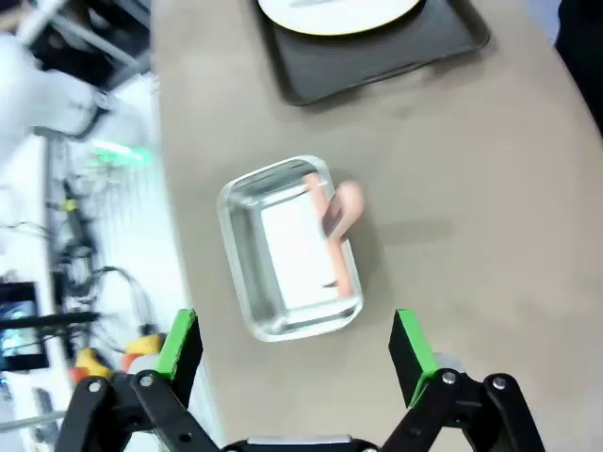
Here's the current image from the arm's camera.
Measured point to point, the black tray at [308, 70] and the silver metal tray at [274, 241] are 9.1 inches apart.
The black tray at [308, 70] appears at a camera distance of 16.6 inches.
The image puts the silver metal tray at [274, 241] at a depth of 16.5 inches.
